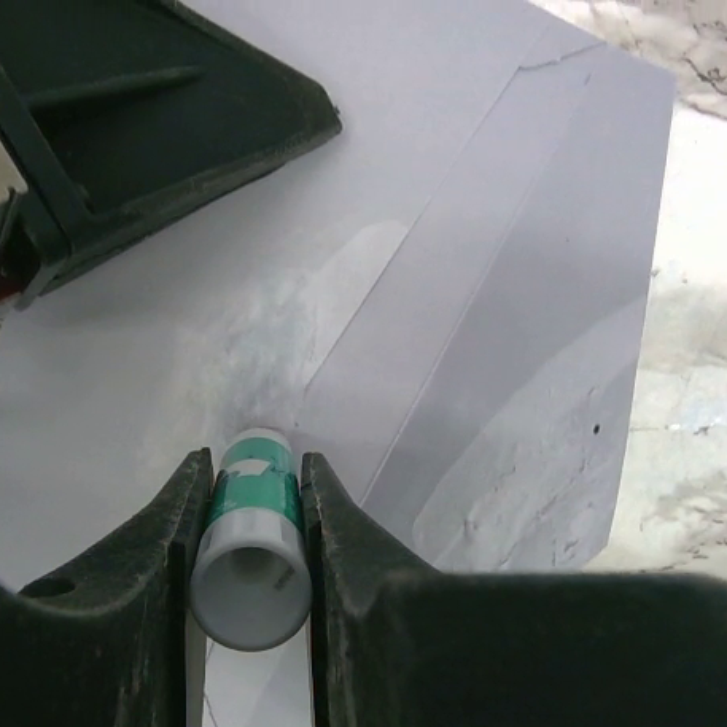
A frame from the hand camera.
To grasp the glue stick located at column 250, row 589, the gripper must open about 1.7 centimetres.
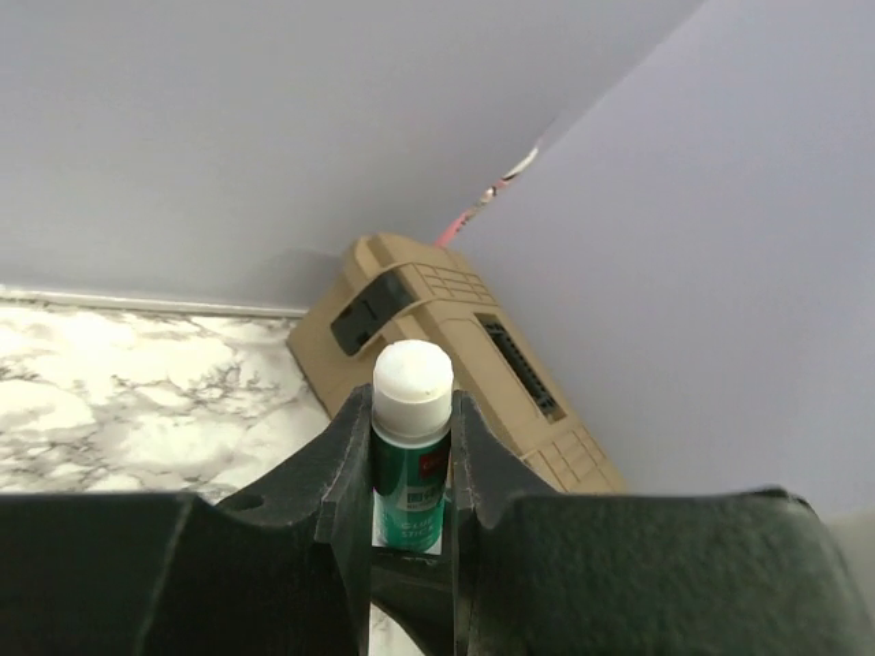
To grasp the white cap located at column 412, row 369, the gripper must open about 1.7 centimetres.
